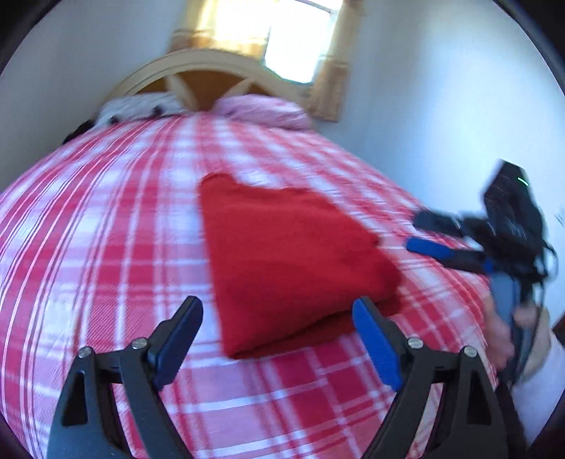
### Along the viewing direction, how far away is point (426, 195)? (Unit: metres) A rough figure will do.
Around 1.43m.

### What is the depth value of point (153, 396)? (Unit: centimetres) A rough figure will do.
It's about 4cm away.

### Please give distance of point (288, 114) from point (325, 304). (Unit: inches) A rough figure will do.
Approximately 55in.

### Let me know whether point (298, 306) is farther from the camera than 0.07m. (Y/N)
Y

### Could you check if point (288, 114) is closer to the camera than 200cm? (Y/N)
Y

